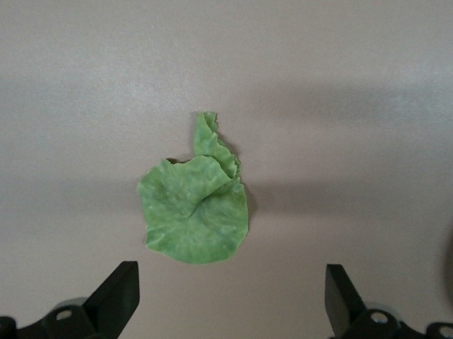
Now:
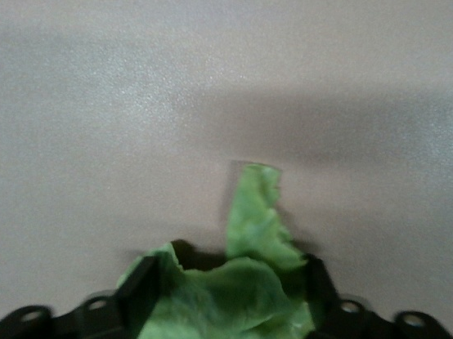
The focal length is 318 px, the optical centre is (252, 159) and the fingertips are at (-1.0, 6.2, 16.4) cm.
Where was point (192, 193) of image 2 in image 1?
[171, 132]
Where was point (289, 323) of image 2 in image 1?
[231, 191]
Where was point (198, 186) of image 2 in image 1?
[174, 128]
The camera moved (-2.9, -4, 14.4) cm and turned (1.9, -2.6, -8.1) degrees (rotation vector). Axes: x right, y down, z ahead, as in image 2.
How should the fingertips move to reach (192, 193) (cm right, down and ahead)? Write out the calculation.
Same point in image 1: (171, 132)
Lens distortion: small
With the camera's turn undone = (171, 132) rotated by (-1.9, 2.6, 8.1) degrees = (190, 133)
Parallax in y = 133 - 193 = -60 px
Pixels from centre = 133 - 159 = -26 px
Depth = (focal length · move down - pixels from centre · move ahead) / parallax = (318 · (-4) - (-26) · 14.4) / (-60) = (-1272 - (-374.4)) / (-60) = -897.6 / (-60) = 15.0 cm
Right of the camera = (x - centre x) · depth / focal length = (192 - 252) · 15.0 / 318 = -2.8 cm
Down from the camera = (y - centre y) · depth / focal length = (193 - 159) · 15.0 / 318 = 1.6 cm
Offset = (right, down, depth) - fingertips = (-2.8, 1.6, 15.0) - (-1.0, 6.2, 16.4) = (-1.8, -4.6, -1.4) cm
Between the fingers? no
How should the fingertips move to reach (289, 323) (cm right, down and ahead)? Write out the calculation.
Same point in image 1: (231, 191)
Lens distortion: small
With the camera's turn undone = (231, 191) rotated by (-1.9, 2.6, 8.1) degrees = (240, 199)
Parallax in y = 199 - 323 = -124 px
Pixels from centre = 199 - 159 = 40 px
Depth = (focal length · move down - pixels from centre · move ahead) / parallax = (318 · (-4) - 40 · 14.4) / (-124) = (-1272 - 576) / (-124) = -1848 / (-124) = 14.9 cm
Right of the camera = (x - centre x) · depth / focal length = (289 - 252) · 14.9 / 318 = 1.7 cm
Down from the camera = (y - centre y) · depth / focal length = (323 - 159) · 14.9 / 318 = 7.7 cm
Offset = (right, down, depth) - fingertips = (1.7, 7.7, 14.9) - (-1.0, 6.2, 16.4) = (2.7, 1.5, -1.5) cm
Between the fingers? maybe
